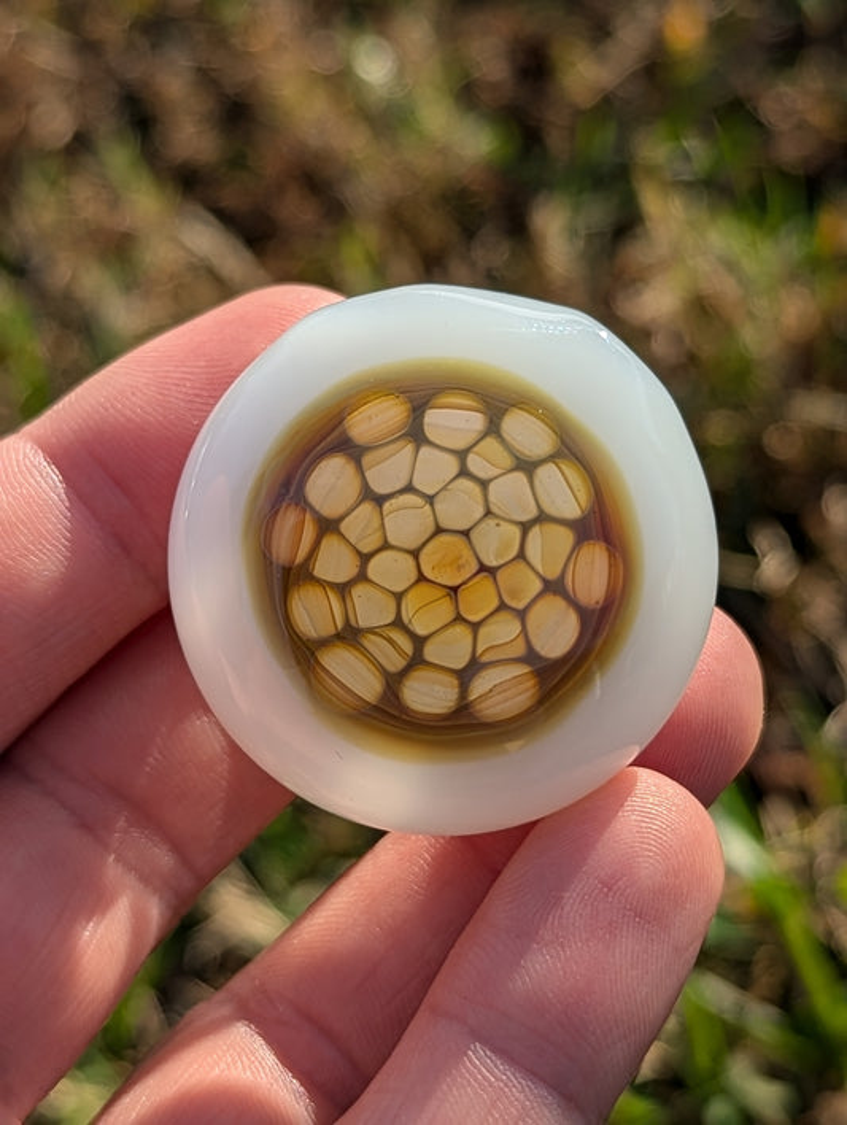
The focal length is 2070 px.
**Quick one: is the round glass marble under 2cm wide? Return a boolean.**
False

